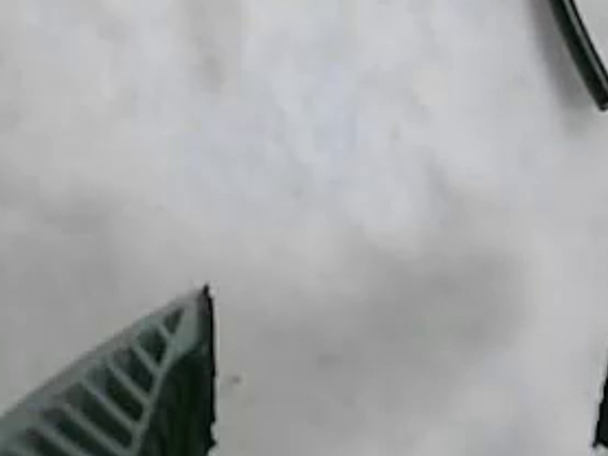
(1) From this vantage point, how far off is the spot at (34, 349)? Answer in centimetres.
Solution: 14.6 centimetres.
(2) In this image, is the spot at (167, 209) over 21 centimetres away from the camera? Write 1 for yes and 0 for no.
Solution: 0
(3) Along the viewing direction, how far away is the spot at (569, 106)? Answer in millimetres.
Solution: 132 millimetres.
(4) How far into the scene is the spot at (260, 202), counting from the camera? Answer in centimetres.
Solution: 13.9 centimetres.
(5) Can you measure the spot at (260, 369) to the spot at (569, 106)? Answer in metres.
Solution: 0.055 metres.
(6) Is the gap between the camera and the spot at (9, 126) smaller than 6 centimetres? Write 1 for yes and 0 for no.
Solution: 0
